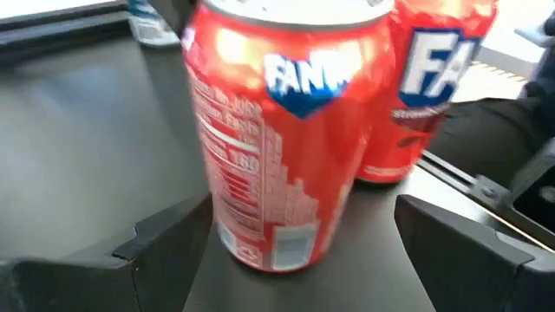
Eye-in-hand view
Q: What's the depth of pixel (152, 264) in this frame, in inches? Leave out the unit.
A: 2.6
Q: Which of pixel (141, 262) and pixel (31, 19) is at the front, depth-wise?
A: pixel (141, 262)
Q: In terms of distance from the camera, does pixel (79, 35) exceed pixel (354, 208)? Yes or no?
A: Yes
